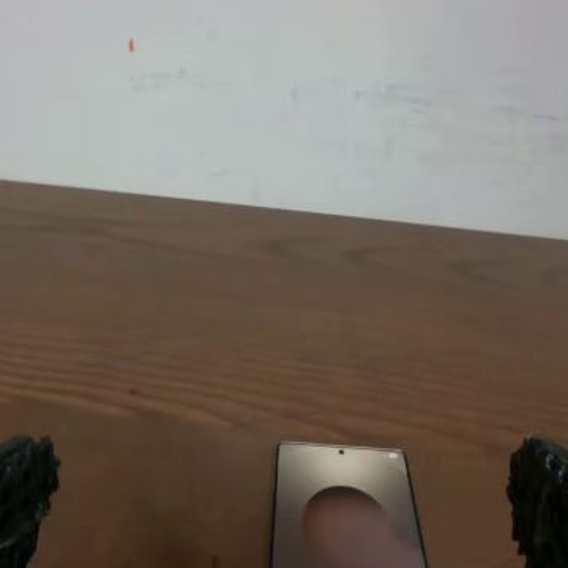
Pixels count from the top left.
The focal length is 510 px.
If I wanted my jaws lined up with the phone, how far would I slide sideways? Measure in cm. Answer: Close to 3.3 cm to the right.
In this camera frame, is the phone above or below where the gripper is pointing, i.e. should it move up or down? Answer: Down.
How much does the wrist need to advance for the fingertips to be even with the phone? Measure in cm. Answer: Estimated 11.7 cm.
